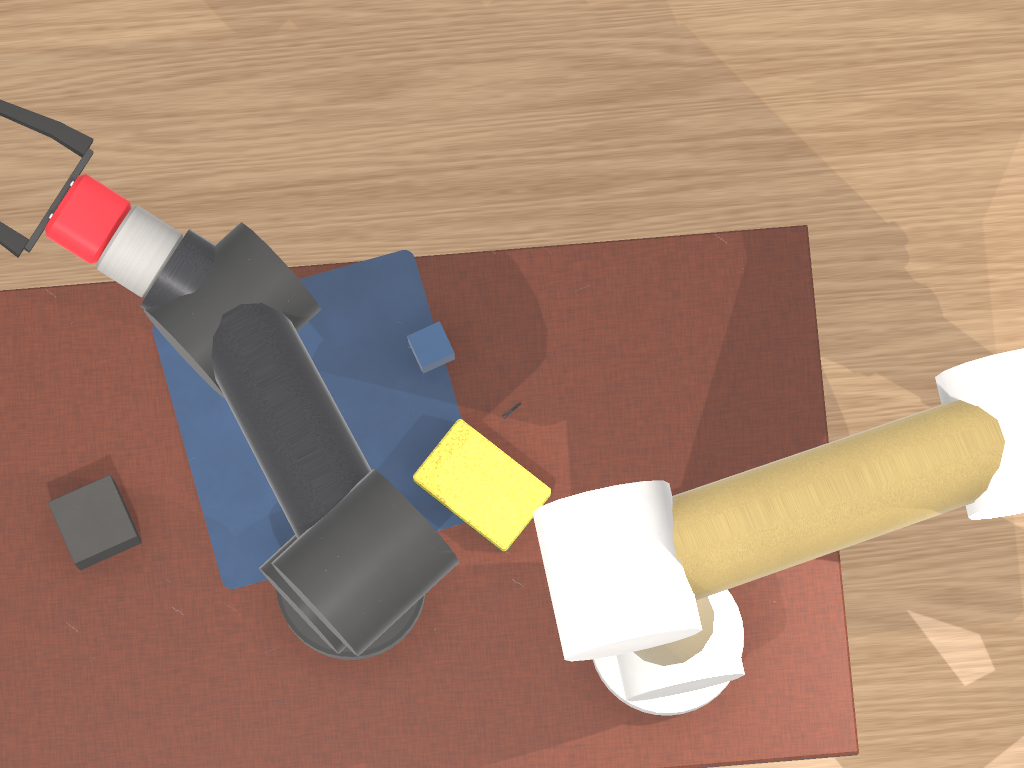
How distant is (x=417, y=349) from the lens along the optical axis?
367.1 cm

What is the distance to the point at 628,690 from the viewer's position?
350.2 cm

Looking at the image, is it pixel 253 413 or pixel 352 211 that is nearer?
pixel 253 413

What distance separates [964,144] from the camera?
4382mm

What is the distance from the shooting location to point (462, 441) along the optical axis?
366.2cm

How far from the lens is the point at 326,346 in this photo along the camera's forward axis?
3706 millimetres

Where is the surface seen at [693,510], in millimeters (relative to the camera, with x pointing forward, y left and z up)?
(3035, -141, -98)

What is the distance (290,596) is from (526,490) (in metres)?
0.292

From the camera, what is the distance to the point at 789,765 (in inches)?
167.88

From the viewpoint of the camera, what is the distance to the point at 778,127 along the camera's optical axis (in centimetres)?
438.6

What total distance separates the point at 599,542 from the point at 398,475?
0.717 m

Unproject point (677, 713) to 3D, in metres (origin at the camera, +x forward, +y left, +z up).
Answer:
(3.631, -0.154, -0.306)

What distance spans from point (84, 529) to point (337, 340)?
0.302m

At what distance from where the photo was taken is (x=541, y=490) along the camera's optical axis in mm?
3654

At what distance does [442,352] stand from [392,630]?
266 mm

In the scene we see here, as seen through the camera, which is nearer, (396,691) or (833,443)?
(833,443)

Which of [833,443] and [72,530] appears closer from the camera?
[833,443]
